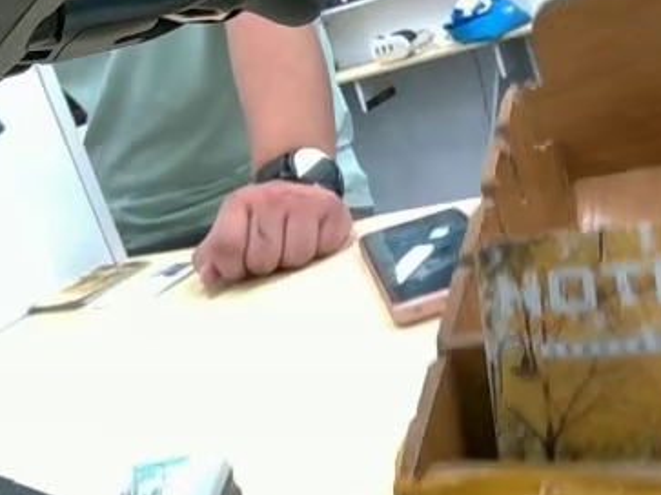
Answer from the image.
**Question:** how much behind the spot at <625, 279> is the spot at <432, 97>
(a) 641.2cm (b) 298.6cm
**Answer:** (b)

**Question:** The spot at <292, 93> vs the spot at <640, 80>: is the first one farther from the camera?
(a) Yes (b) No
**Answer:** (a)

**Question:** So how far away from us is the spot at <650, 8> in this picture?
(a) 43.4cm (b) 22.0cm (c) 169.2cm (d) 85.7cm
**Answer:** (b)

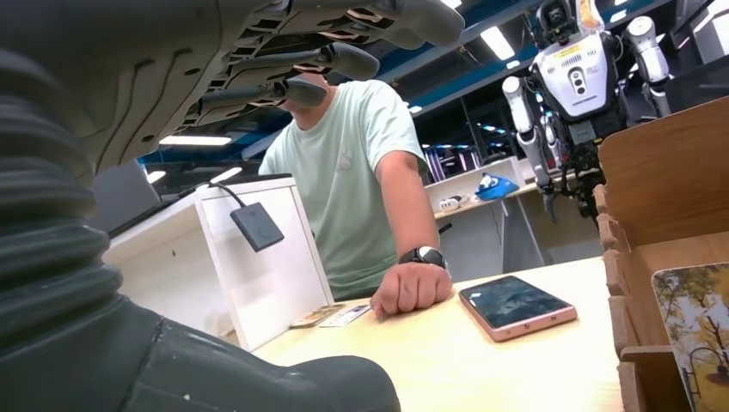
**Question:** how much behind the spot at <664, 196> is the spot at <503, 190>
(a) 745.6cm (b) 239.2cm (c) 422.3cm (d) 135.5cm
**Answer:** (b)

**Question:** The spot at <568, 50> vs the spot at <485, 231>: is the first one farther from the camera?
(a) No (b) Yes
**Answer:** (a)

**Question:** So how far away from us is the spot at <624, 195> in this picture?
(a) 7.2cm (b) 18.4cm (c) 11.5cm
**Answer:** (b)

